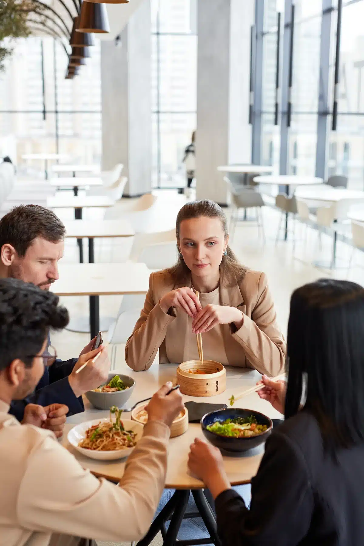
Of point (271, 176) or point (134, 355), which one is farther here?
point (271, 176)

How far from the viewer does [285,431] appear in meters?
1.17

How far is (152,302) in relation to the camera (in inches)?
91.3

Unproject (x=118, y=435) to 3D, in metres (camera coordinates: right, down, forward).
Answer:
(-0.16, 0.42, 1.53)

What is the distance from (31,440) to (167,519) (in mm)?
1174

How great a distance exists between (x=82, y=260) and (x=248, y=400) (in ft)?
16.4

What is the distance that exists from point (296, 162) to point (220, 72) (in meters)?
2.42

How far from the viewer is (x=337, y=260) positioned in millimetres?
7594

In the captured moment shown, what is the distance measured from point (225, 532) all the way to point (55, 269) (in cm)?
116

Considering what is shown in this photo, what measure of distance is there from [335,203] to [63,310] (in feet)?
18.6

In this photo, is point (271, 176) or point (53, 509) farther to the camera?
point (271, 176)

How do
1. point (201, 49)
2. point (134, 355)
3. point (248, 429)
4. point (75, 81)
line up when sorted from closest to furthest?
point (248, 429)
point (134, 355)
point (201, 49)
point (75, 81)

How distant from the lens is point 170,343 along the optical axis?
224 cm

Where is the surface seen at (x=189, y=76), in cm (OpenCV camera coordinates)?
(18, -450, 1364)

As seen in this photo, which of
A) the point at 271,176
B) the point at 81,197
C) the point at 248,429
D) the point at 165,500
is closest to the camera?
the point at 248,429

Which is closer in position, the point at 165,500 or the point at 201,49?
the point at 165,500

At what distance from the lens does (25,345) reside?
1.14 metres

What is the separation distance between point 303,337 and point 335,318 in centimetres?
7

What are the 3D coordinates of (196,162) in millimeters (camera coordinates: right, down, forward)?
(282, -2217, 11930)

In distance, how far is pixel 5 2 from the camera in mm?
8469

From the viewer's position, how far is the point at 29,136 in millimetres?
14172

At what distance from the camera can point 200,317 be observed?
2004mm

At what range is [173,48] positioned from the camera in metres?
13.4
